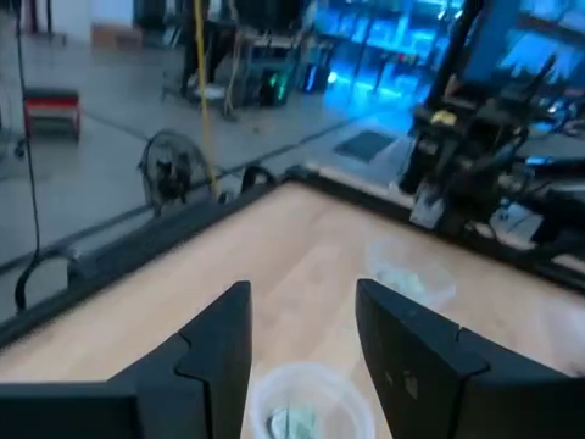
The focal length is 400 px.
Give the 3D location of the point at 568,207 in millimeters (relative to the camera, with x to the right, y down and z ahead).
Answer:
(673, -28, 1006)

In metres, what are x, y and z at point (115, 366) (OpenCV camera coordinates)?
(-0.177, 0.147, 0.379)

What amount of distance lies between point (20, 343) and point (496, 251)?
808 mm

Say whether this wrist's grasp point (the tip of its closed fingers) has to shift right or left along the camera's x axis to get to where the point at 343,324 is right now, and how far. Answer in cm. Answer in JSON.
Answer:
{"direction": "right", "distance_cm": 6.3}

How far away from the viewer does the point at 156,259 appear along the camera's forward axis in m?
0.550

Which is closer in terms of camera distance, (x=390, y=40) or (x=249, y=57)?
(x=249, y=57)

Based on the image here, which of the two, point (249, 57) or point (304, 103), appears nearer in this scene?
point (249, 57)

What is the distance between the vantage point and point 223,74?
208.25 inches

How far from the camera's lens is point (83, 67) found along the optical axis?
5.070 meters

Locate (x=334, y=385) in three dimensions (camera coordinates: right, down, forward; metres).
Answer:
(0.040, 0.161, 0.382)

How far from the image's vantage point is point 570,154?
1.278 m

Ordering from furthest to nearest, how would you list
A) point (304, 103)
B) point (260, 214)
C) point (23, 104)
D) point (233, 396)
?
point (304, 103), point (23, 104), point (260, 214), point (233, 396)

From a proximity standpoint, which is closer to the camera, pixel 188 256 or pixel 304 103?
pixel 188 256

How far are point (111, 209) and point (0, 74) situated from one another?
149.2 centimetres

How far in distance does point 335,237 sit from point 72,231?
5.887 feet

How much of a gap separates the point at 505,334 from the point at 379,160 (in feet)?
13.461

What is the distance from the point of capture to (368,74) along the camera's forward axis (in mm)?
5927

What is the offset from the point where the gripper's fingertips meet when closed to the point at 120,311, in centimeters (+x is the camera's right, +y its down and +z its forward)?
(-20.4, 8.7, 33.5)

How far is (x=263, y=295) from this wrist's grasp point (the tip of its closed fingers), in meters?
0.438

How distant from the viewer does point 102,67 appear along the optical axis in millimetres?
5250

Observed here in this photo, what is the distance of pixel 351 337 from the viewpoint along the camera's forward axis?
505 mm

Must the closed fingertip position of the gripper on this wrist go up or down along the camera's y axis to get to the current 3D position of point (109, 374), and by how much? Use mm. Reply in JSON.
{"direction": "down", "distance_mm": 131}

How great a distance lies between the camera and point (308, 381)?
39.2 centimetres

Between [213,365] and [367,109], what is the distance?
20.757 feet

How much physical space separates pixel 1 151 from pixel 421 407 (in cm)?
327.5

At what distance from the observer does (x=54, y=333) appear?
0.395 meters

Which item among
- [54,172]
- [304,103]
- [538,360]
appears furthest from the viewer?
[304,103]
